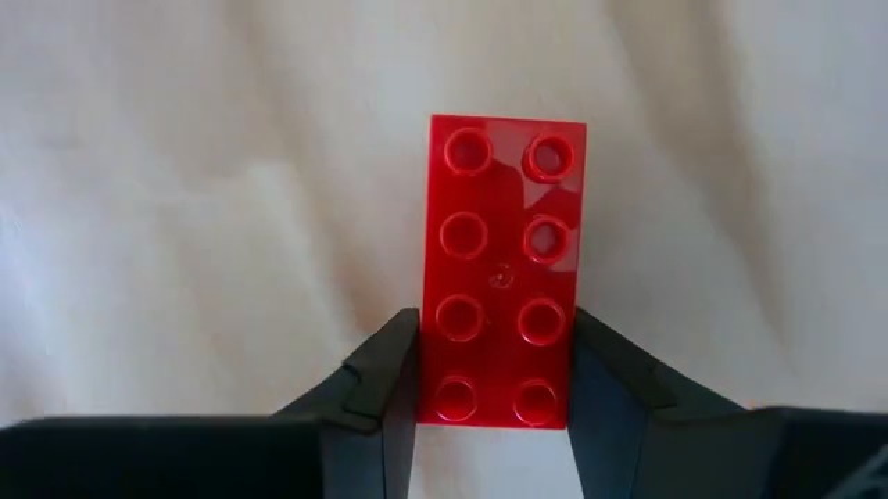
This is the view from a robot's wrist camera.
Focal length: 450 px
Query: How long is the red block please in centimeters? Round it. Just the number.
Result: 6
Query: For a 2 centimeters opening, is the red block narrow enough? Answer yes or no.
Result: no
